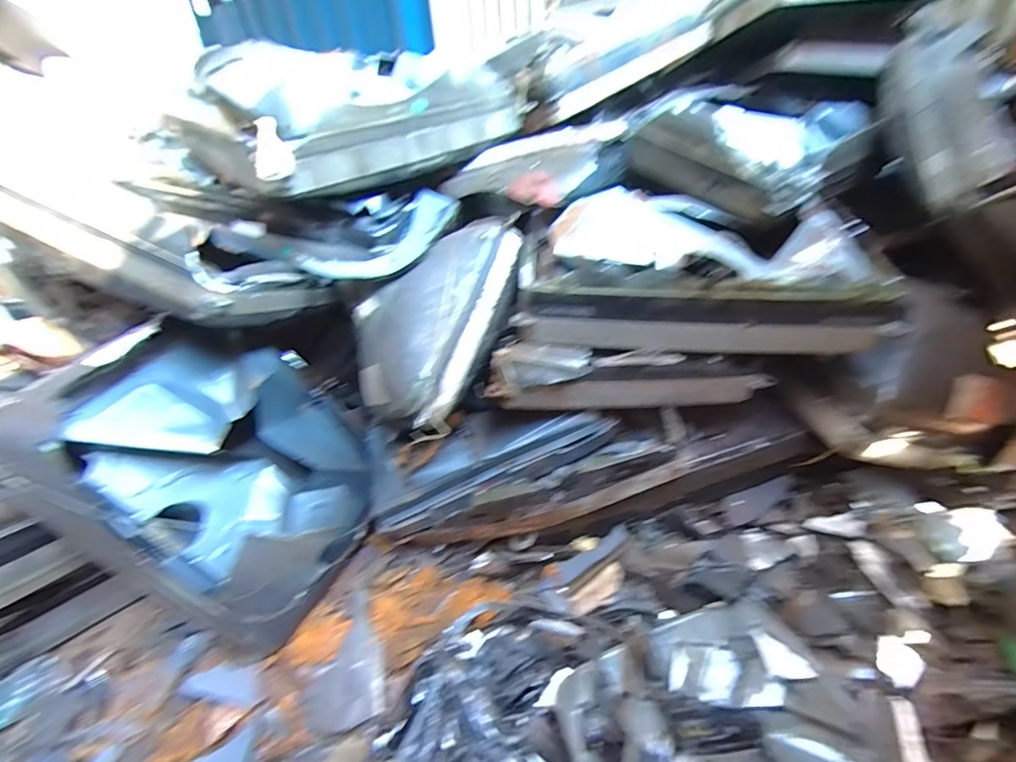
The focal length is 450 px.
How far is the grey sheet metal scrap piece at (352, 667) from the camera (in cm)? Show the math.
Edge pixels: (368, 606), (307, 724)
Physical size ≈ 18.0 cm
Apparent size = √((368 - 307)² + (724 - 606)²) = 133 px
Depth = focal length × physical size / apparent size = 450 × 18.0 / 133 = 60.9 cm
